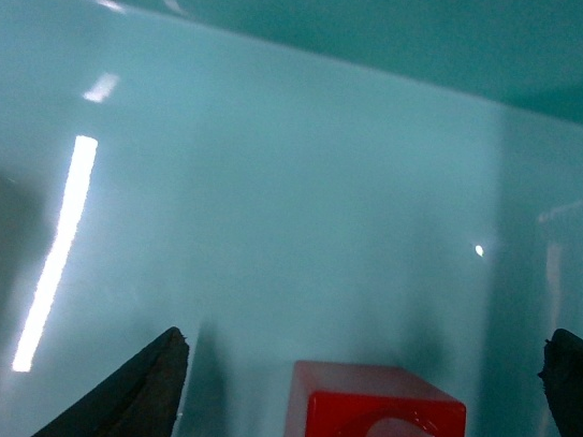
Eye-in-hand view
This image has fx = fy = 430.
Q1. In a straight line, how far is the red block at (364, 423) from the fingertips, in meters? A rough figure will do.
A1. 0.02

